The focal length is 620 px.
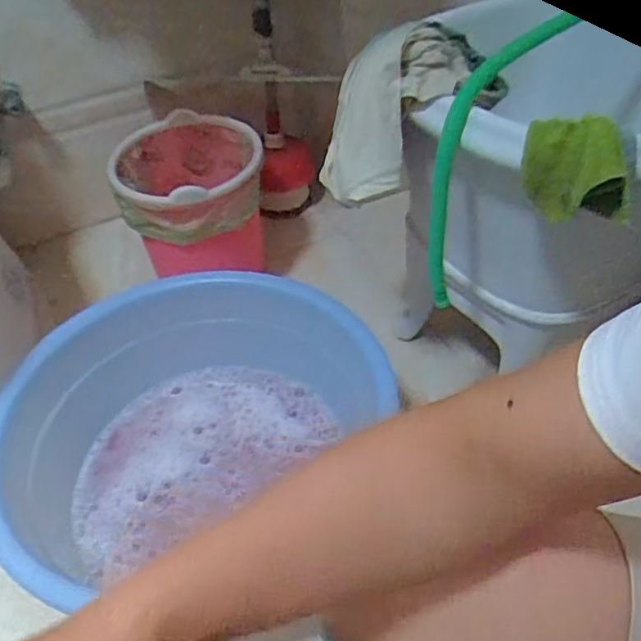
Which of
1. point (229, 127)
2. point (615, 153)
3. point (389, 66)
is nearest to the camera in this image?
point (615, 153)

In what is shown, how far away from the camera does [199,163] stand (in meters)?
1.213

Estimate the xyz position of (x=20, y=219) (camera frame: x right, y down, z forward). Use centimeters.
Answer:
(-59.2, -19.9, 122.3)

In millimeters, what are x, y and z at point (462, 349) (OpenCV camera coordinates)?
(239, 48, 1044)

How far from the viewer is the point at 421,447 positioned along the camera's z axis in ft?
1.086

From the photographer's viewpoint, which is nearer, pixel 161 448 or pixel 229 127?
pixel 161 448

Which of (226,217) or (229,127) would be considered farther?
(229,127)

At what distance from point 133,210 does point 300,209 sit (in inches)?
16.94

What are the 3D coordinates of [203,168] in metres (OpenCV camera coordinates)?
(-0.233, -0.303, 1.234)

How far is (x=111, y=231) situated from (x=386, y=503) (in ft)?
3.789

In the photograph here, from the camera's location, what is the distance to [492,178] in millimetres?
658

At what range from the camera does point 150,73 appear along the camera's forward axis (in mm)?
1296

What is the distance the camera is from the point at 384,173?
70.6cm

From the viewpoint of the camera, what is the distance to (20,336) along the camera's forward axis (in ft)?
3.596

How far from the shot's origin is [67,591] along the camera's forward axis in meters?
0.618

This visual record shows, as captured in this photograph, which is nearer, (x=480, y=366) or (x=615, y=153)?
(x=615, y=153)

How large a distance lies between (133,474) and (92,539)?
0.326 feet

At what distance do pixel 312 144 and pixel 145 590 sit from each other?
1084 mm

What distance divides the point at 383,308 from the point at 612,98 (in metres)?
0.734

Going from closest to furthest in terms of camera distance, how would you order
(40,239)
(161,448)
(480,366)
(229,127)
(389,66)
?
(389,66) < (161,448) < (480,366) < (229,127) < (40,239)

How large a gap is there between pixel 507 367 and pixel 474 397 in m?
0.585

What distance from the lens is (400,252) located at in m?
1.332

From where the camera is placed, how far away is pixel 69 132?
1242mm
